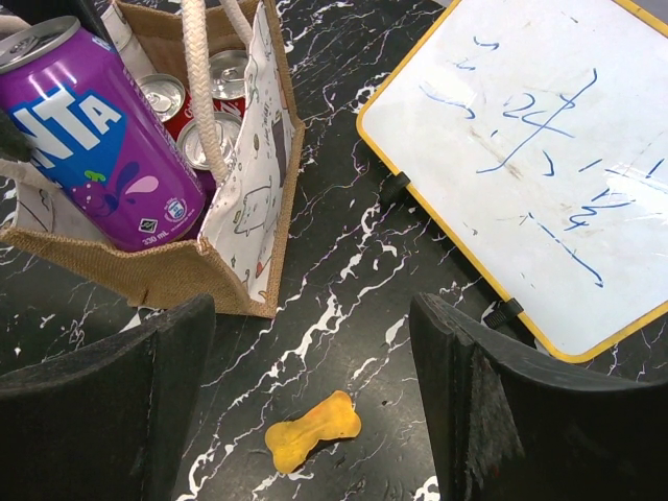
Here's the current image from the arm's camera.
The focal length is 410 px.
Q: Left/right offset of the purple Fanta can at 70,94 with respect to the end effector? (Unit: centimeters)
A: Left: 10.3 cm.
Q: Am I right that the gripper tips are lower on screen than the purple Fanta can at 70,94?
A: Yes.
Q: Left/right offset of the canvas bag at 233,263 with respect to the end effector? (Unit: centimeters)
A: Left: 6.2 cm.
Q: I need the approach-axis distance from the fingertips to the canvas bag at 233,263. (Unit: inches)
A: 3.9 in.
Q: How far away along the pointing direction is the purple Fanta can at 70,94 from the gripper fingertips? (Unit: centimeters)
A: 8.2 cm.
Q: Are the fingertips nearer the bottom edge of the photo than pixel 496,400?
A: No.
